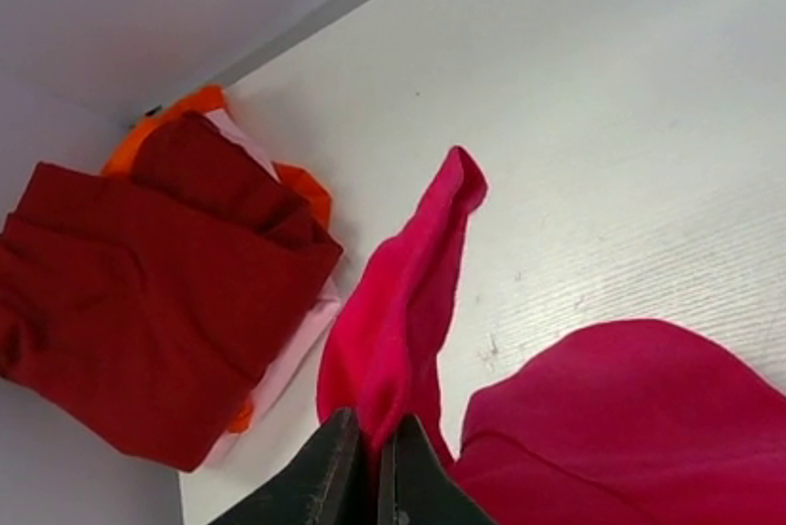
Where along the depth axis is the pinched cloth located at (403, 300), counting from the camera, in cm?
14.6 centimeters

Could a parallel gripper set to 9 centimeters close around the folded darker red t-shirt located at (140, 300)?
No

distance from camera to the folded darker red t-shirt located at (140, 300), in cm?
48.6 centimeters

